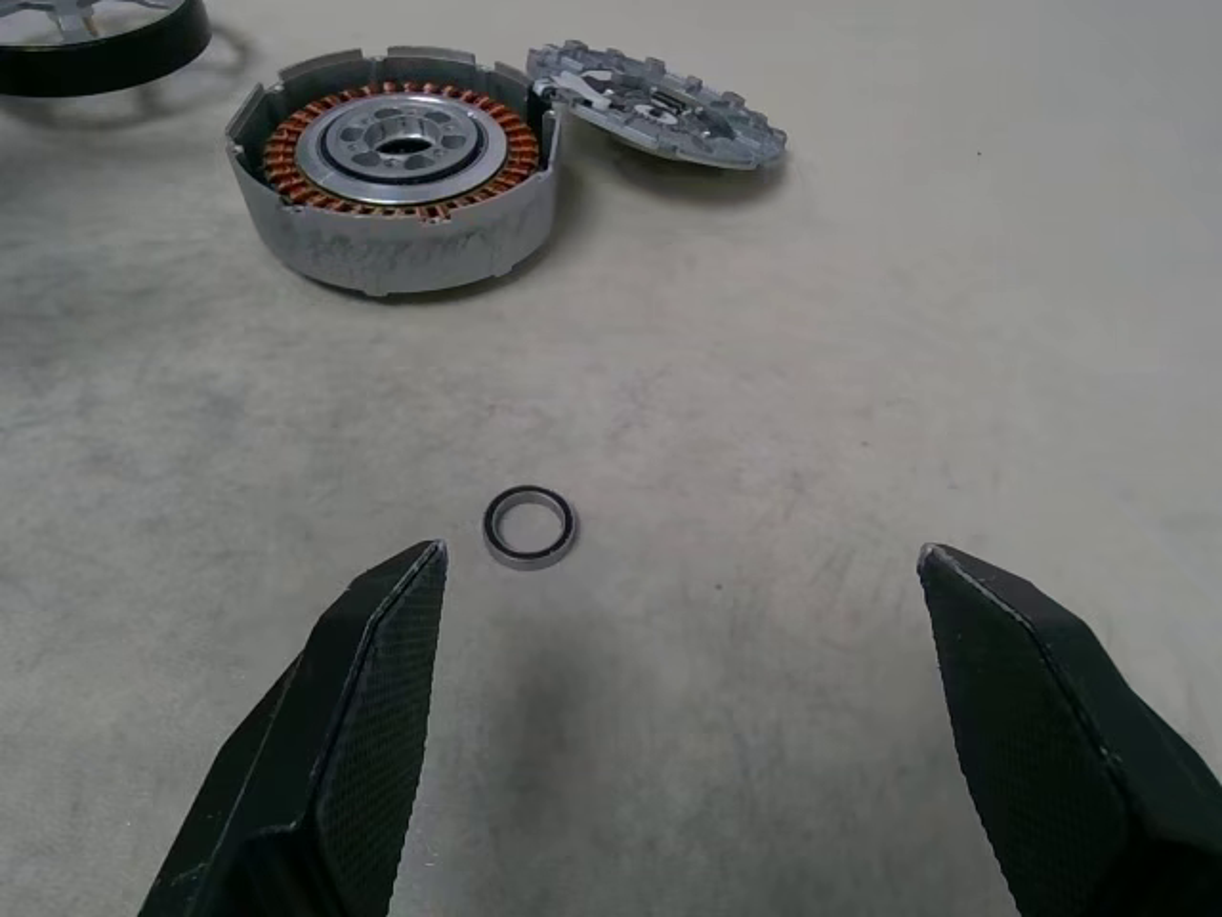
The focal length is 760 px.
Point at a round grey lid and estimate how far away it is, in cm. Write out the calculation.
Position in the image: (663, 113)
Opposite edges: (531, 51), (777, 161)
Span in pixels = sqrt((777 - 531)^2 + (161 - 51)^2) = 269 px
True span ≈ 9.1 cm
Distance = focal length * true span / span in pixels = 760 * 9.1 / 269 = 25.7 cm
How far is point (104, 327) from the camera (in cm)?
18.5
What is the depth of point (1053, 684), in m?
0.072
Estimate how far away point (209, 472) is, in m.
0.161
